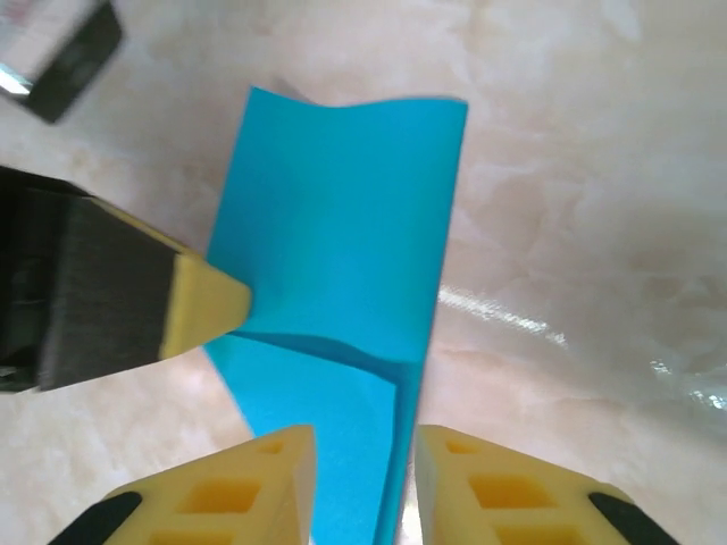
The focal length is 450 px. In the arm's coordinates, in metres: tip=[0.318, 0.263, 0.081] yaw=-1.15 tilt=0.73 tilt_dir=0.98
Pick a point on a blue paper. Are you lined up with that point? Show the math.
Blue paper: pixel (332, 224)
Going straight down, the gripper lands at: (451, 404)
Gap right in the picture ≈ -0.045 m
Gap up in the picture ≈ 0.068 m
Picture right, in the arm's axes = (cos(yaw), sin(yaw)) = (cos(-1.15), sin(-1.15)) = (0.408, -0.913)
Picture up, in the arm's axes = (-sin(yaw), cos(yaw)) = (0.913, 0.408)
Move = gap right × picture right + gap up × picture up = -0.045 × (0.408, -0.913) + 0.068 × (0.913, 0.408) = (0.044, 0.069) m
Goal = tip + move = (0.318, 0.263) + (0.044, 0.069) = (0.362, 0.332) m
Length of the move = √(0.044² + 0.069²) = 0.082 m
Lined up (within 0.02 m)? 0.082 ≥ 0.02, so no
